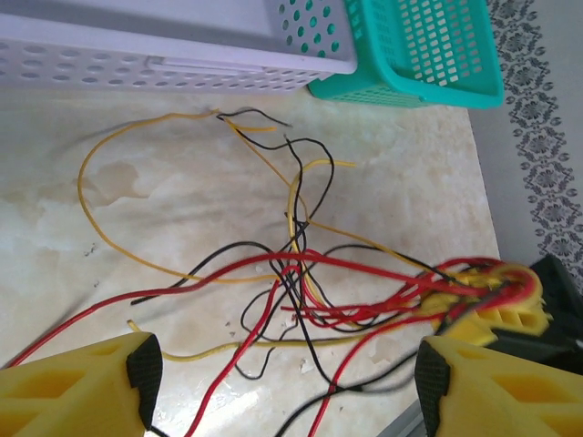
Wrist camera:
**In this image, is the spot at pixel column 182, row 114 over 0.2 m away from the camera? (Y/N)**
Y.

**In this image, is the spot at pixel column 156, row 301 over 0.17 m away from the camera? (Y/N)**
Y.

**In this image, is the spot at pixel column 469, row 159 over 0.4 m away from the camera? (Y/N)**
Y.

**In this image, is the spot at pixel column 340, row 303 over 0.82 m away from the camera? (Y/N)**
N.

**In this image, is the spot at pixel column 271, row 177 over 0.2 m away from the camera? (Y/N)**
Y.

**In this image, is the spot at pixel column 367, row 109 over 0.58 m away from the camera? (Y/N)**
N.

